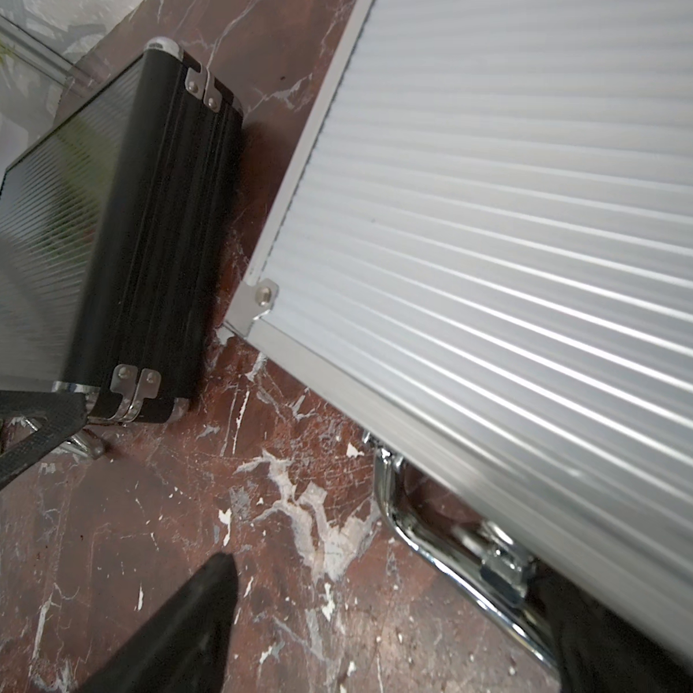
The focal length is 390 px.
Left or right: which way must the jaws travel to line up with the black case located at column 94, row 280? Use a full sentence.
Compared with the jaws, the black case is off to the left.
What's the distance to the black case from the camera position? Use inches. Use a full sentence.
The black case lies at roughly 7.8 in from the camera.
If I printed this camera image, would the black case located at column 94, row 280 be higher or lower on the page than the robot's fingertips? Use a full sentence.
In the camera image, the black case located at column 94, row 280 appears higher than the robot's fingertips.
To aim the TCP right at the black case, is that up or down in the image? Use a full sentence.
To point straight at the black case, the robot's hand shifts in its camera picture up.
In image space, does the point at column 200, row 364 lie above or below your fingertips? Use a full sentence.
In the picture, the point at column 200, row 364 is above the fingertips.
